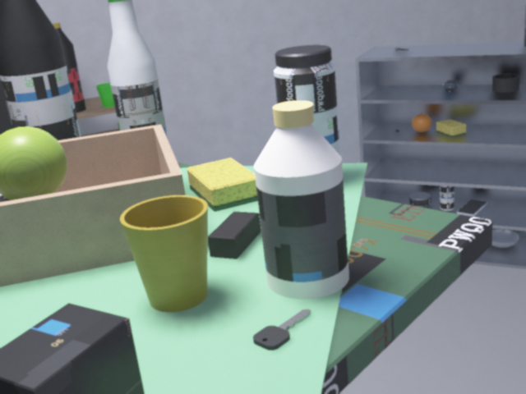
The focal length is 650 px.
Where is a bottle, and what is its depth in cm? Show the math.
Pixel: (132, 72)
Opposite edges: (108, 74), (155, 66)
Span in the image = √((155 − 108)² + (74 − 66)²) = 48 px
True span ≈ 5.9 cm
Depth = focal length × true span ÷ span in the image = 650 × 5.9 ÷ 48 = 79.9 cm
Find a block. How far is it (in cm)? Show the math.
Pixel: (234, 235)
Opposite edges: (221, 222), (246, 247)
Span in the image = √((246 − 221)² + (247 − 222)²) = 35 px
True span ≈ 3.4 cm
Depth = focal length × true span ÷ span in the image = 650 × 3.4 ÷ 35 = 63.1 cm
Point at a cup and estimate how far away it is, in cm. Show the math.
Pixel: (170, 249)
Opposite edges: (163, 197), (163, 311)
Span in the image = 311 − 197 = 114 px
True span ≈ 9.2 cm
Depth = focal length × true span ÷ span in the image = 650 × 9.2 ÷ 114 = 52.5 cm
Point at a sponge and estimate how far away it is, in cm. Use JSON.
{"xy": [223, 184], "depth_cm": 69.4}
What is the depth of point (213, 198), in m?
0.69
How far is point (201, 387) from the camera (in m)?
0.42
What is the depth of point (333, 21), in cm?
309.7
